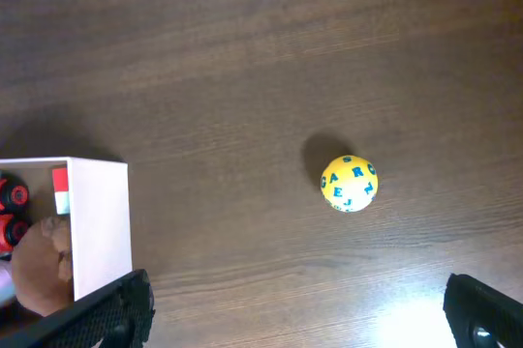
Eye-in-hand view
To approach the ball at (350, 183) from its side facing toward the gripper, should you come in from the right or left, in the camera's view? left
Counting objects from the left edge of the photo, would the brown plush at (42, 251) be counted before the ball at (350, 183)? yes
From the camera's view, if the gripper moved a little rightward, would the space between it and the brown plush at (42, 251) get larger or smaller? larger
